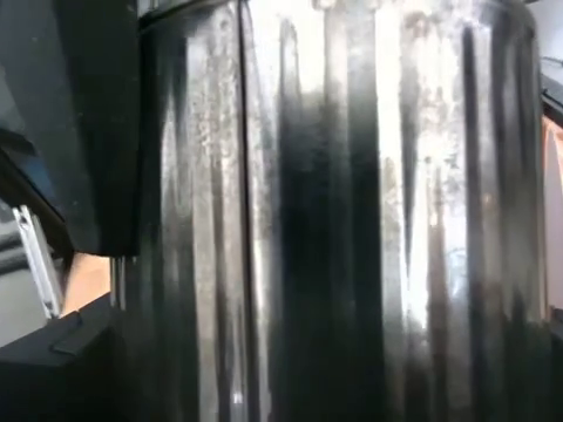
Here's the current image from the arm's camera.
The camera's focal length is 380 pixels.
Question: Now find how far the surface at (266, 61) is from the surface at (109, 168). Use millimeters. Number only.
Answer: 30

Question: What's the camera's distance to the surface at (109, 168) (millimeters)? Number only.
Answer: 60

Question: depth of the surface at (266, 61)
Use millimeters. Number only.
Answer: 56

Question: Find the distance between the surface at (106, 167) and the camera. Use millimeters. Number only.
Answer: 59

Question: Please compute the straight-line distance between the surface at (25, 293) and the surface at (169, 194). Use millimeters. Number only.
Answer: 654

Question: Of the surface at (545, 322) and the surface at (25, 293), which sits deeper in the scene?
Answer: surface at (25, 293)

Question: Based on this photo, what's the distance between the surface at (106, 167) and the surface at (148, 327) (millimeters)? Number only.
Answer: 27

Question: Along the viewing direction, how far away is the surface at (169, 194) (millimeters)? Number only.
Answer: 59

